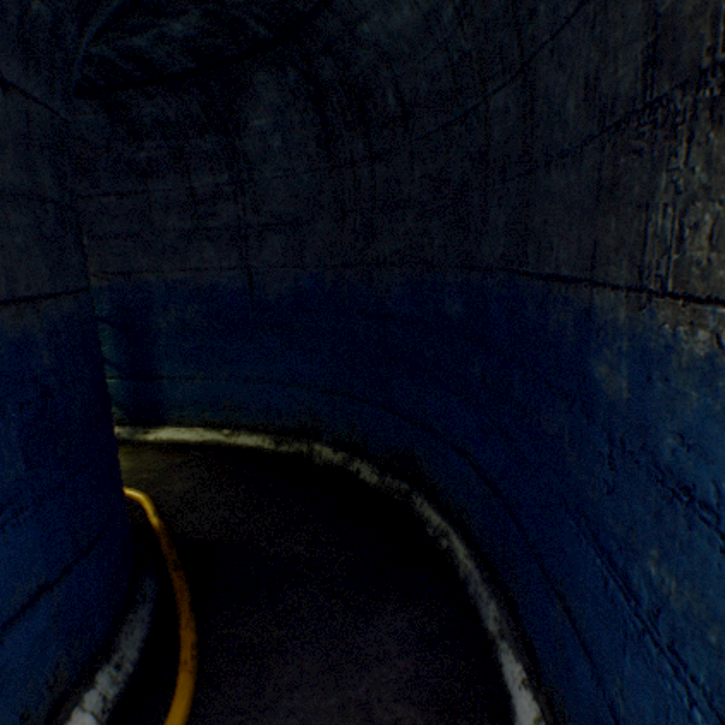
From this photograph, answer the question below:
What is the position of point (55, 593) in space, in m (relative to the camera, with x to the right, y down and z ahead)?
(-1.09, 0.82, 1.86)

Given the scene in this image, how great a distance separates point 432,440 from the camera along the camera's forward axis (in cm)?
335

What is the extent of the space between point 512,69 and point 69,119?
179 centimetres

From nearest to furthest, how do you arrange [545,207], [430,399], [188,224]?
[545,207] < [430,399] < [188,224]

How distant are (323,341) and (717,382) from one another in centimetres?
357

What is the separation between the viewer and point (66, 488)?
1967 millimetres

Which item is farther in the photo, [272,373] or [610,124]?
[272,373]

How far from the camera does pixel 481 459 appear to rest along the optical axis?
8.65 feet

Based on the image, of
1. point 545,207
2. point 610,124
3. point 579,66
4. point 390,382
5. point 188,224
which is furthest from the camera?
point 188,224

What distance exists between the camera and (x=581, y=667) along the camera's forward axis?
1.49m

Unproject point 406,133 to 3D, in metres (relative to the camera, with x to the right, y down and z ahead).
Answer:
(0.24, -1.28, 3.20)

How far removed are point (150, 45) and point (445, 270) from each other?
2.56 m

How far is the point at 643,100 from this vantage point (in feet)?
3.69

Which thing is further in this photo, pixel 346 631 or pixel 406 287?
pixel 406 287

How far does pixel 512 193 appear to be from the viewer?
2128 millimetres

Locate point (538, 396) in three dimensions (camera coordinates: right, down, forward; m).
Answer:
(0.59, 0.12, 1.87)

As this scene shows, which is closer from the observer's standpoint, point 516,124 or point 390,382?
point 516,124

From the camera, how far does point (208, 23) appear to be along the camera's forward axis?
3.42 m

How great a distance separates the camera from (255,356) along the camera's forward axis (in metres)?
4.78

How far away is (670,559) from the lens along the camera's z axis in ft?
3.30

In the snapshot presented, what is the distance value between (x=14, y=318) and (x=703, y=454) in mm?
1892

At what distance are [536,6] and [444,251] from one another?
53.0 inches

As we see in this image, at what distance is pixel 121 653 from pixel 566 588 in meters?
1.82
